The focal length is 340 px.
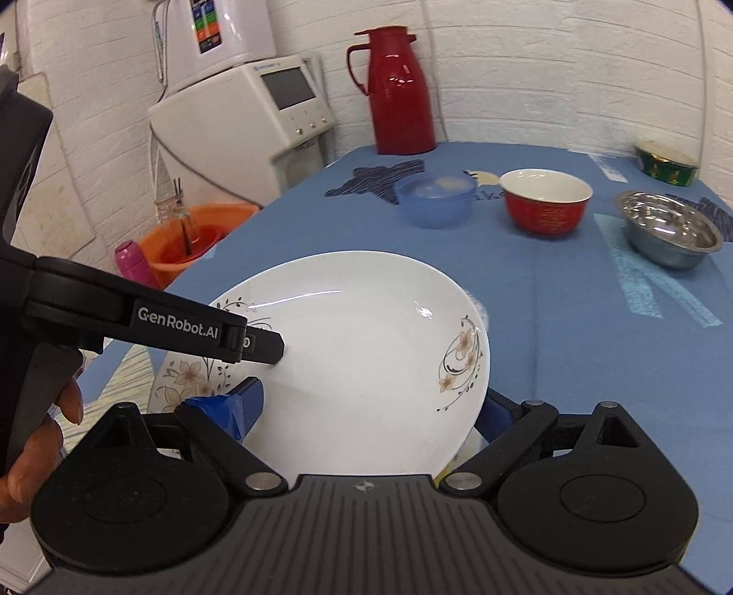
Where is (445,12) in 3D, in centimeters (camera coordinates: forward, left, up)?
(53.7, -17.3, 62.6)

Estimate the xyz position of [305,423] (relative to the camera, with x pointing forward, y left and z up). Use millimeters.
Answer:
(143, 27, -55)

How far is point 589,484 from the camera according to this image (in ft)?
0.155

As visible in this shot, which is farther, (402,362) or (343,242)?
(343,242)

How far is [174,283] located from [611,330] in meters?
0.481

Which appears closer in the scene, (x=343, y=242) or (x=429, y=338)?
(x=429, y=338)

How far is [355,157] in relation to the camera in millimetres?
721

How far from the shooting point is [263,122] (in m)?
0.627

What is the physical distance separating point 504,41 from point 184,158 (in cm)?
82.8

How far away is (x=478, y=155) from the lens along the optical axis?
2.023 feet

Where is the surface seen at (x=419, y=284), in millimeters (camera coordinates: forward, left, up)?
(159, -25, 6)

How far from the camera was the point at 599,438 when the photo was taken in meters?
0.069

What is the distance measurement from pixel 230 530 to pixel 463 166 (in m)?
0.619

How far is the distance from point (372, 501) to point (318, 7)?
3.109 feet

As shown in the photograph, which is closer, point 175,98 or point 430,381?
point 430,381

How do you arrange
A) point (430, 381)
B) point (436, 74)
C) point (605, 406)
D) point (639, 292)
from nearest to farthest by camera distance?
point (605, 406)
point (430, 381)
point (639, 292)
point (436, 74)

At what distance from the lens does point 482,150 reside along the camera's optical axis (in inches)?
25.40

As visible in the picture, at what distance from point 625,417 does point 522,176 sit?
0.362 meters

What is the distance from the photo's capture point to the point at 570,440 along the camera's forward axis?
7.8 centimetres

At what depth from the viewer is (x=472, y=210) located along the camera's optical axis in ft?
1.288

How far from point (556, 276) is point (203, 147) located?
2.646 feet

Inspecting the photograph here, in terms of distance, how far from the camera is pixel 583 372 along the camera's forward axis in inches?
7.86

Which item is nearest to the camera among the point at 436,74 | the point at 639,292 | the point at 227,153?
the point at 639,292
